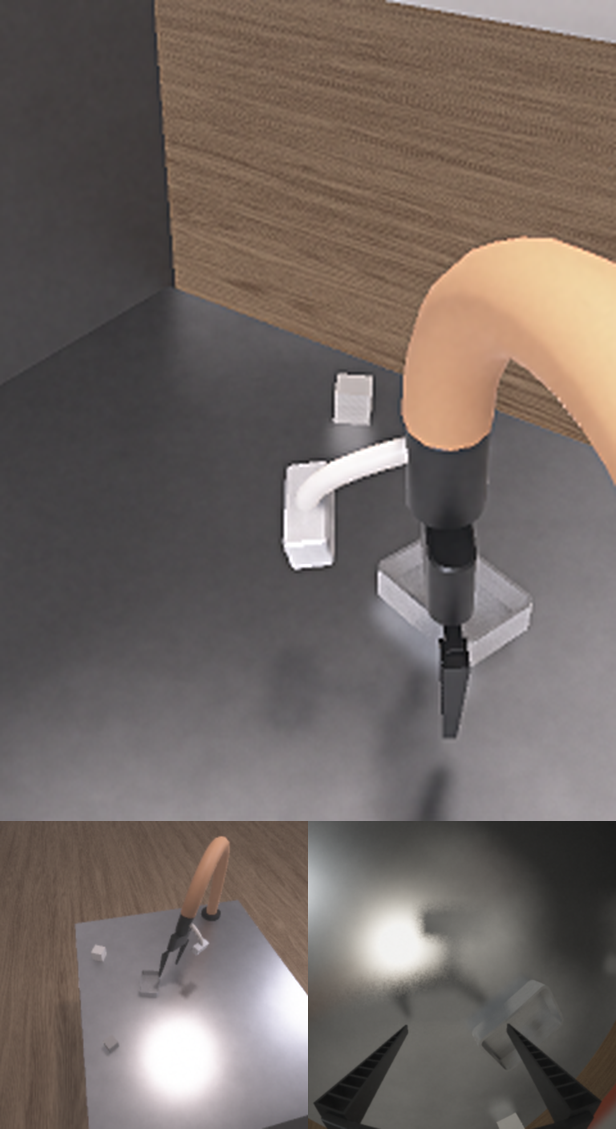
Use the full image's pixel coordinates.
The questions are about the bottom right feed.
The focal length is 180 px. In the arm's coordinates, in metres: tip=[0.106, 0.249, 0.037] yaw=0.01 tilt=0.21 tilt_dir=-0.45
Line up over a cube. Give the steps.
Cube: pixel (510, 1123)
Going straight down, the gripper lands at: (452, 1017)
Gap right in the picture ~ 0.106 m
Gap up in the picture ~ -0.245 m
Picture right, in the arm's axes = (cos(yaw), sin(yaw)) = (cos(0.01), sin(0.01)) = (1.000, 0.010)
Picture up, in the arm's axes = (-sin(yaw), cos(yaw)) = (-0.010, 1.000)
Move = gap right * picture right + gap up * picture up = 0.106 * (1.000, 0.010) + (-0.245) * (-0.010, 1.000) = (0.108, -0.244) m
New position = tip + move = (0.106, 0.249) + (0.108, -0.244) = (0.214, 0.005) m
Length of the move = sqrt(0.108**2 + (-0.244)**2) = 0.267 m
Lined up already (within 0.02 m)? 0.267 >= 0.02, so no
